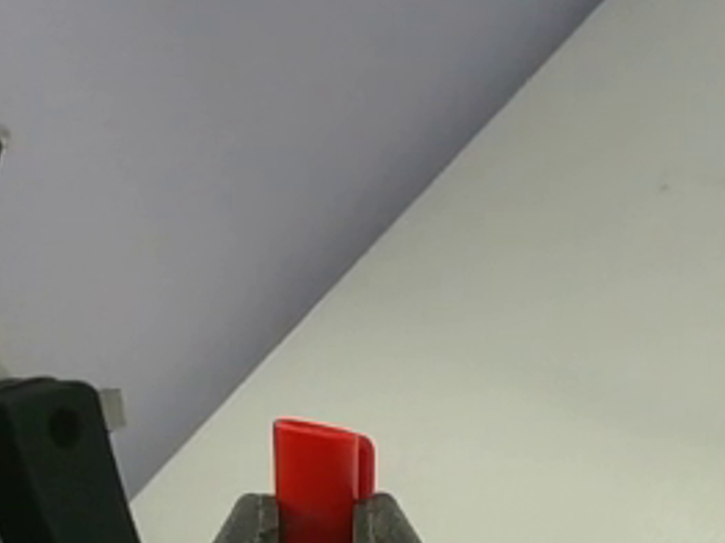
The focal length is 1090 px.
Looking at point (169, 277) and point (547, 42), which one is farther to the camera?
point (547, 42)

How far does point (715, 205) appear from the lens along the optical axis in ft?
1.94

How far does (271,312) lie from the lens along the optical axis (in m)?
0.82

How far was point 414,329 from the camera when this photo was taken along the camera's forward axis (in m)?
0.69

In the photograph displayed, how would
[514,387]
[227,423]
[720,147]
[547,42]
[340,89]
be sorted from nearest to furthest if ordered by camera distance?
[514,387], [720,147], [227,423], [340,89], [547,42]

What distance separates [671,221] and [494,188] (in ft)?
0.58

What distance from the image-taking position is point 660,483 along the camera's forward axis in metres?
0.46

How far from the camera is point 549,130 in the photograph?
774 mm

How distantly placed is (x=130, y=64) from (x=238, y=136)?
9.1 cm

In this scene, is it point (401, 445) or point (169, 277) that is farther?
point (169, 277)

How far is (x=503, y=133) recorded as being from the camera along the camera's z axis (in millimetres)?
816

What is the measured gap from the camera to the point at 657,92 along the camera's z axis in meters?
0.72

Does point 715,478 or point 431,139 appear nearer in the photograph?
point 715,478

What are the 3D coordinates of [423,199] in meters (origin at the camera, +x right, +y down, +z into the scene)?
(0.045, -0.052, 0.820)

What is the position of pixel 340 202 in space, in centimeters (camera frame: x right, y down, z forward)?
(-1.7, -5.1, 83.8)

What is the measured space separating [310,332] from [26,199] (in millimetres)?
214

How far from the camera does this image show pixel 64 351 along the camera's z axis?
2.480ft

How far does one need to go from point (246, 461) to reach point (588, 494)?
27.9 centimetres

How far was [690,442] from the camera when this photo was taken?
469 millimetres

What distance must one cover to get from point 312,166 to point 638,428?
39.4 cm

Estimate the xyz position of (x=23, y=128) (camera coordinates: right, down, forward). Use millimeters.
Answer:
(-224, -94, 722)

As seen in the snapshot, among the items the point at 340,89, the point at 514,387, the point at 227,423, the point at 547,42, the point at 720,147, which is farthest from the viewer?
the point at 547,42

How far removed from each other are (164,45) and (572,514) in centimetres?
44.6
